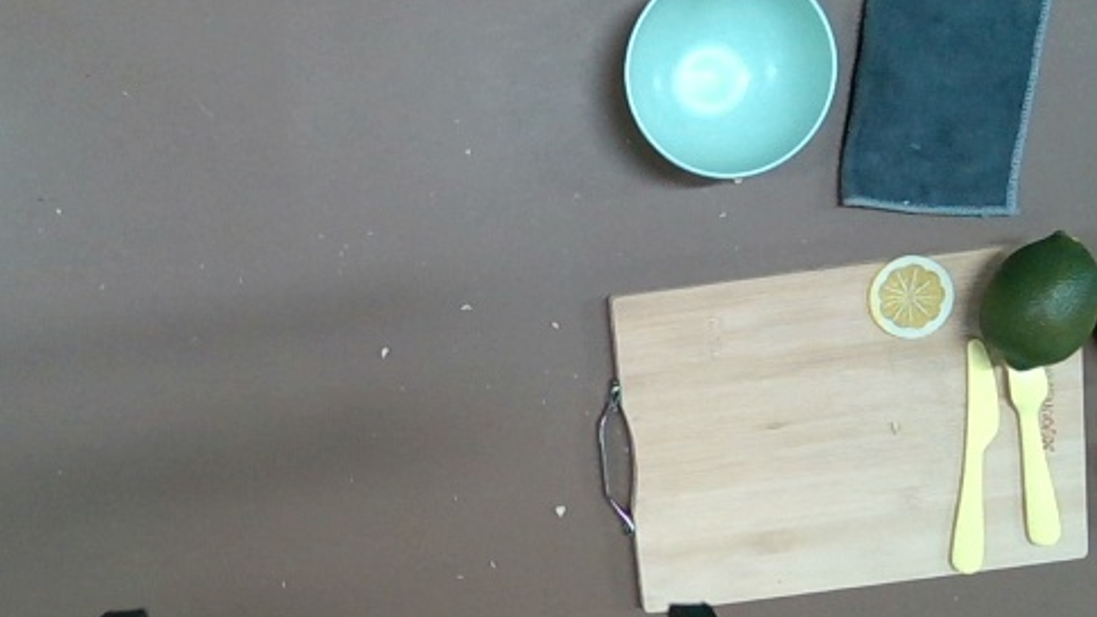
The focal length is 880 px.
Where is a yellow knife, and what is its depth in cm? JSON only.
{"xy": [966, 557], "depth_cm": 62.7}
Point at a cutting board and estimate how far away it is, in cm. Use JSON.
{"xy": [795, 432], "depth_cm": 61.5}
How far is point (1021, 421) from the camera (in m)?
0.613
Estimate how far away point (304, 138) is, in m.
0.598
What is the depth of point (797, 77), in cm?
56.0
